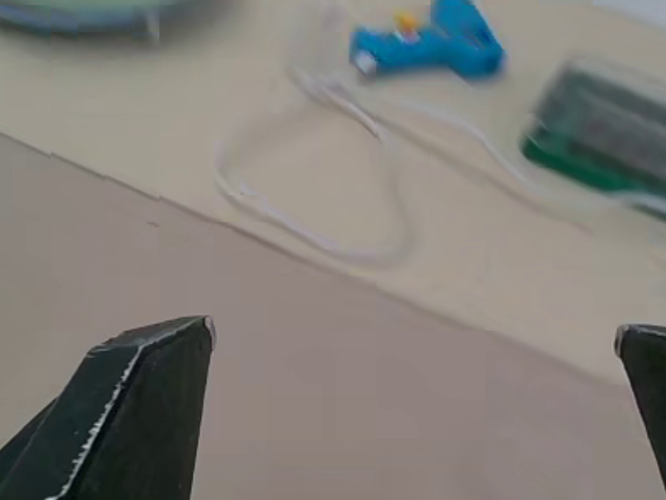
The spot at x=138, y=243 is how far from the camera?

Somewhere near 33.5 cm.

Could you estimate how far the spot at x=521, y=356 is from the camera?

It's roughly 31.6 cm from the lens.

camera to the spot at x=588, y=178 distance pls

Somewhere near 40.5 cm.

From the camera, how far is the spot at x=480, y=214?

Its depth is about 38.7 cm.

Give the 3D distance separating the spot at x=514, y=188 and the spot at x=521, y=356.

That's roughly 13.0 cm.

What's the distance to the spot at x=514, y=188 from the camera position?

Roughly 40.9 cm.

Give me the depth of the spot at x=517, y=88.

Estimated at 49.3 cm.

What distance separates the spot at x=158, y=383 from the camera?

7.6 cm or so.

